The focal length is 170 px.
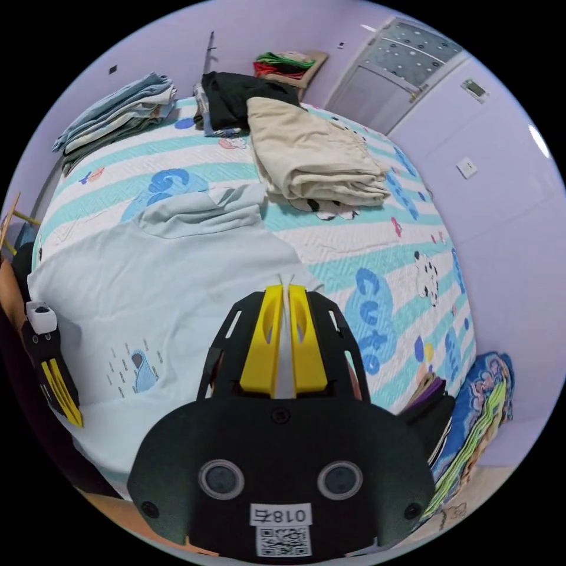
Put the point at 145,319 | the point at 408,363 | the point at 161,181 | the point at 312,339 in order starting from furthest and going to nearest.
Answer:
the point at 408,363, the point at 161,181, the point at 145,319, the point at 312,339

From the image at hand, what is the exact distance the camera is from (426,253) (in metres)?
0.48

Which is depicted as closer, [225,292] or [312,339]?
[312,339]

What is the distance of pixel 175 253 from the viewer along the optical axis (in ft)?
0.76

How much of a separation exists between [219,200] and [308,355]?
286 millimetres

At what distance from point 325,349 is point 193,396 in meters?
0.23

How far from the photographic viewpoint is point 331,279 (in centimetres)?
31.4

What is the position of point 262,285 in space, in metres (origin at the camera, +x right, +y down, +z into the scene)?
(-0.037, -0.006, 0.265)

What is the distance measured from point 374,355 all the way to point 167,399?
1.296 ft

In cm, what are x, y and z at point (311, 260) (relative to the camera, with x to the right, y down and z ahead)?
(4.9, -5.4, 30.8)

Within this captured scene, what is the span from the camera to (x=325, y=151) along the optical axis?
0.26 m

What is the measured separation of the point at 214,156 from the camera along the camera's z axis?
29.4 centimetres

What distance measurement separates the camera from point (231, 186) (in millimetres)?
294

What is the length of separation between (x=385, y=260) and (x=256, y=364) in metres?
0.43

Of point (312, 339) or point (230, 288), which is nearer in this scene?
point (312, 339)

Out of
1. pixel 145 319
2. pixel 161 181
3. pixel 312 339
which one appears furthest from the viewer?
pixel 161 181

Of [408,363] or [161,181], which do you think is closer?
[161,181]

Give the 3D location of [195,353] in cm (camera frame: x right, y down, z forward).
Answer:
(-13.0, 9.4, 21.0)

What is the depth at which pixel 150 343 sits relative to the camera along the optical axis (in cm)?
19.1

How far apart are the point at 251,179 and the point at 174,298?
0.932 feet

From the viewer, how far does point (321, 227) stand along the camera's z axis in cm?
33.0

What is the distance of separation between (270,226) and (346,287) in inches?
7.49

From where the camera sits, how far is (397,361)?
328mm
